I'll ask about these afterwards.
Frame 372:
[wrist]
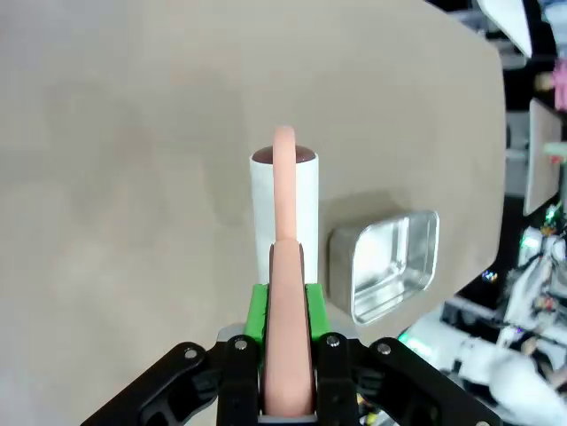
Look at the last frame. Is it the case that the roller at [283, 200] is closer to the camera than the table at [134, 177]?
Yes
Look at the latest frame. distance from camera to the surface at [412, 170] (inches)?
Looks like 18.5 inches.
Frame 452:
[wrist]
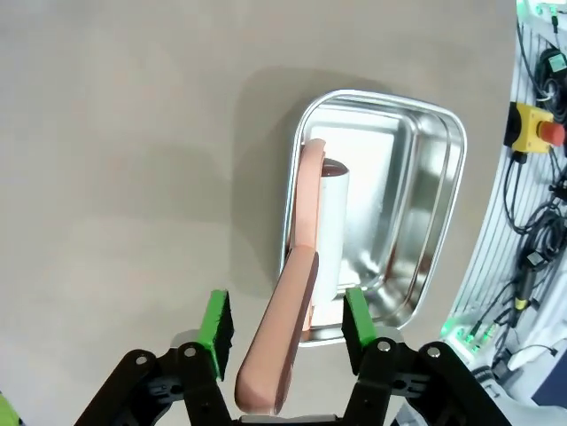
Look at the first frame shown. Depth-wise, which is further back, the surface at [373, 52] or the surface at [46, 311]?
It's the surface at [373, 52].
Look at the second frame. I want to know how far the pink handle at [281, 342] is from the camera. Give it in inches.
Depth: 4.8 inches.
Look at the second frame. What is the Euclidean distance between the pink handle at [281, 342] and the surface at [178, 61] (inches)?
That's roughly 6.9 inches.
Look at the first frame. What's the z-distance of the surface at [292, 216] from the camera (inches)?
Roughly 6.3 inches.
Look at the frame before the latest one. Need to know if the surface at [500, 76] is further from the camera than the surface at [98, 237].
Yes
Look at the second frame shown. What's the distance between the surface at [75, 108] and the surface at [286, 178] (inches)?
Around 6.3 inches.
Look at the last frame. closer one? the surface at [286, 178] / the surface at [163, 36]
The surface at [163, 36], by the look of it.
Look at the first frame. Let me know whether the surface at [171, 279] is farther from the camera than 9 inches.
Yes
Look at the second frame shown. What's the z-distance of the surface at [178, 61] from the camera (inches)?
Roughly 7.3 inches from the viewpoint.
